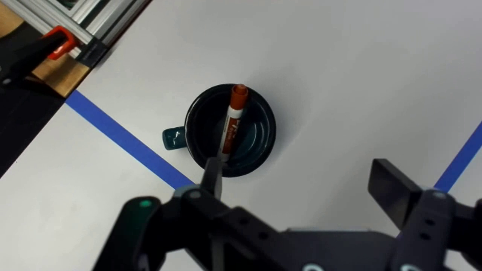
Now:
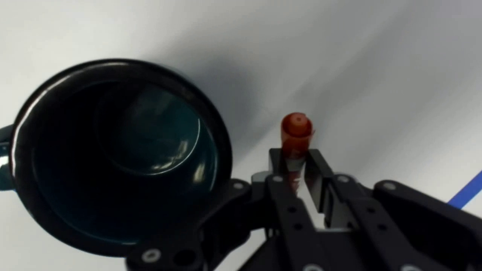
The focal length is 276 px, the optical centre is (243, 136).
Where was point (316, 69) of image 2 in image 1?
[322, 91]
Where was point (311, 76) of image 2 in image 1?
[320, 95]
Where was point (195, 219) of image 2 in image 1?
on the gripper
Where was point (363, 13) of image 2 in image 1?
[343, 58]
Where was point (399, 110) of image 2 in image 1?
[384, 110]
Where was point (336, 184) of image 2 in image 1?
on the gripper
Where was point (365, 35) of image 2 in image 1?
[348, 69]
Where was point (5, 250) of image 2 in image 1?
hidden
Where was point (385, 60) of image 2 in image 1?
[365, 81]
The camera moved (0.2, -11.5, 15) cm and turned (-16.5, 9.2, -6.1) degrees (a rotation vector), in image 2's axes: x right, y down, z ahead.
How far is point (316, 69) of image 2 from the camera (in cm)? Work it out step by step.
In image 1: (322, 91)
Lens distortion: small
Without the rotation = (322, 91) rotated by (16.5, -9.2, 6.1) degrees = (289, 13)
Shift in y = 13 - 69 = -56 px
Pixels from centre = 13 - 136 = -123 px
Depth = (focal length × move down - pixels from centre × move ahead) / shift = (276 × (-11.5) - (-123) × 15) / (-56) = (-3174 - (-1845)) / (-56) = -1329 / (-56) = 23.7 cm
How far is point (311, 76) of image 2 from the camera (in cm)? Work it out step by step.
In image 1: (320, 95)
Lens distortion: small
Without the rotation = (320, 95) rotated by (16.5, -9.2, 6.1) degrees = (287, 17)
Shift in y = 17 - 76 = -59 px
Pixels from centre = 17 - 136 = -119 px
Depth = (focal length × move down - pixels from centre × move ahead) / shift = (276 × (-11.5) - (-119) × 15) / (-59) = (-3174 - (-1785)) / (-59) = -1389 / (-59) = 23.5 cm
